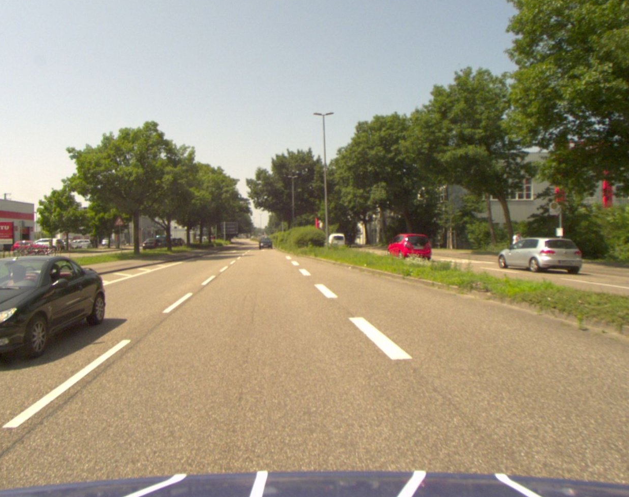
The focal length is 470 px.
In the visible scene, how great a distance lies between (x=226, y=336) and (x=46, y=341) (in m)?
2.79

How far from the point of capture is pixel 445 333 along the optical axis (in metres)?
7.85

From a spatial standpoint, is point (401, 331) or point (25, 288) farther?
point (401, 331)

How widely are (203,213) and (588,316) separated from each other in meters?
52.3

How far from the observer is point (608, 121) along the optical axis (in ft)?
78.1

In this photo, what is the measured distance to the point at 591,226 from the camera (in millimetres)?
35571

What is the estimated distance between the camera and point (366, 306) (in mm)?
10771

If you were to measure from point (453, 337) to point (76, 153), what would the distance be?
32.0 m

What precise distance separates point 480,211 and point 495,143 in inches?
845

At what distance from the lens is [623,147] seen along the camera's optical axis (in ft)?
75.7

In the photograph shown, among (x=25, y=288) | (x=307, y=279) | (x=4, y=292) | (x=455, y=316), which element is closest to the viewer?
(x=25, y=288)

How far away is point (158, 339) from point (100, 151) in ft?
106

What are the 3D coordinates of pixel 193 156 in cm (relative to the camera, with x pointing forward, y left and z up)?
(3757, 1022, 764)

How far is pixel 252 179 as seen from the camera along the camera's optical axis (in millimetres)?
70222

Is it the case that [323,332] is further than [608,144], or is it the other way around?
[608,144]

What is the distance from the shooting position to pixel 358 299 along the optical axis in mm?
11931

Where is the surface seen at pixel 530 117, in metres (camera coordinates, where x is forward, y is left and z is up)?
(22.10, -9.52, 5.91)

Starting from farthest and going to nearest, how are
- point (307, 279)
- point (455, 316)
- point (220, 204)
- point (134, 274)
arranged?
point (220, 204) > point (134, 274) > point (307, 279) > point (455, 316)

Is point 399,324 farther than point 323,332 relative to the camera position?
Yes

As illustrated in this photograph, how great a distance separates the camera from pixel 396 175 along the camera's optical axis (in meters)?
58.7

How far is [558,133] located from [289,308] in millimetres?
19062

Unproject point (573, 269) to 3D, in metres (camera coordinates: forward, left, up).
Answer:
(18.39, -9.34, -0.77)

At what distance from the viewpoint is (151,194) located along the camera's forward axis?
114 feet
